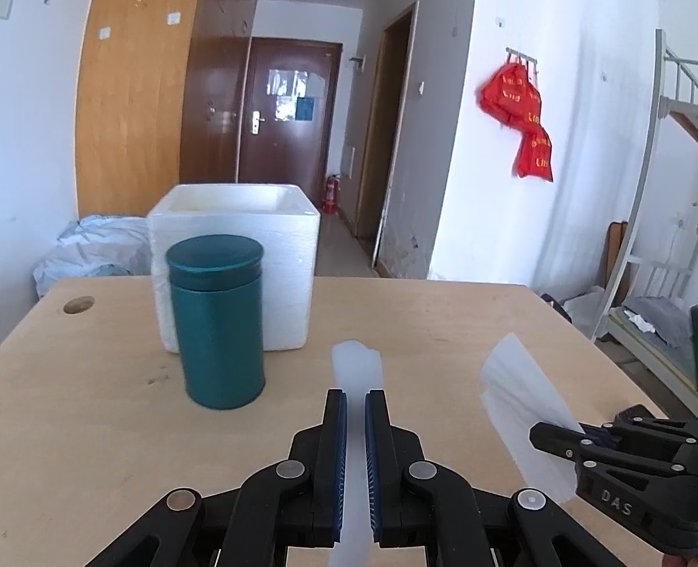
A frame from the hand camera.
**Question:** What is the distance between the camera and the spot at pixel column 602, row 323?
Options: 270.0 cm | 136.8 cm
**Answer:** 136.8 cm

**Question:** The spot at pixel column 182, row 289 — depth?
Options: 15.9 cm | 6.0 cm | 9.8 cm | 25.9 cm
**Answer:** 25.9 cm

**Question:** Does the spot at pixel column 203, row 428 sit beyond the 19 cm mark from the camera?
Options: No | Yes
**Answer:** Yes

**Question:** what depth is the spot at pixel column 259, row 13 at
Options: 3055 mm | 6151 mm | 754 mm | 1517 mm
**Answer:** 3055 mm

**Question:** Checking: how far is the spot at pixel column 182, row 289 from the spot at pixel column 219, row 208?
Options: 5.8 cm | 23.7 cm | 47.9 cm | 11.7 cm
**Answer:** 23.7 cm

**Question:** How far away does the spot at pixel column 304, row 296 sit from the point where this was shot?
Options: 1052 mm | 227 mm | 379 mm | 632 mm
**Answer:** 379 mm

